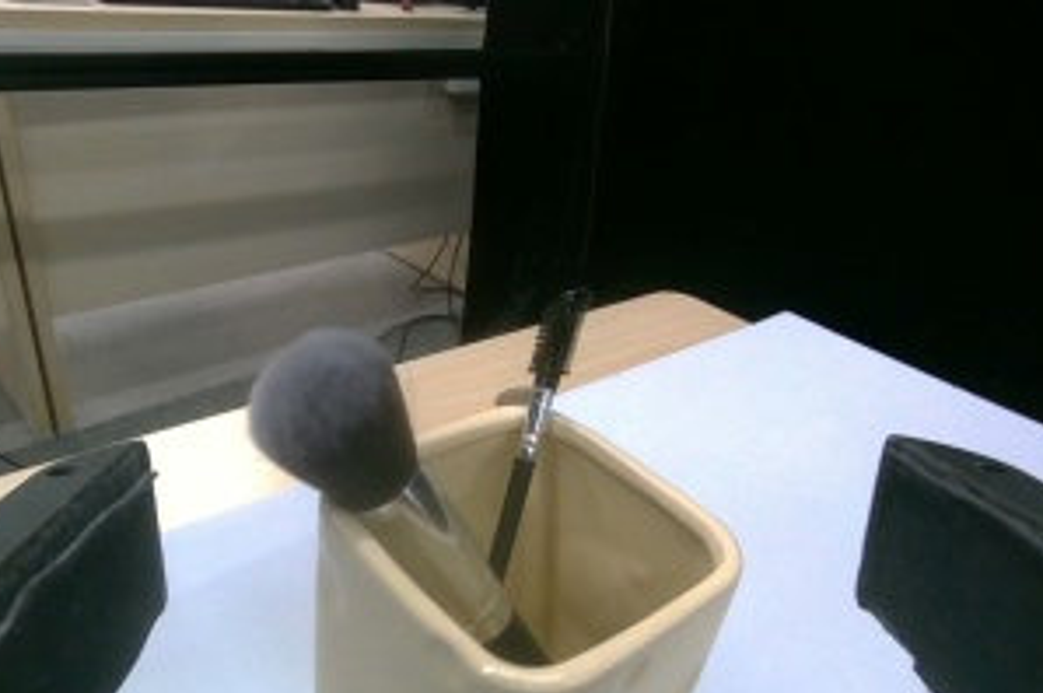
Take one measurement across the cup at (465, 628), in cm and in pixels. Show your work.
True size ≈ 9.7 cm
Opposite edges: (316, 628), (719, 628)
Apparent size = 719 − 316 = 403 px
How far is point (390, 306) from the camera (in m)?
1.99
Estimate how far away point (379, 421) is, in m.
0.16
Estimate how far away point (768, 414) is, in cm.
44.5
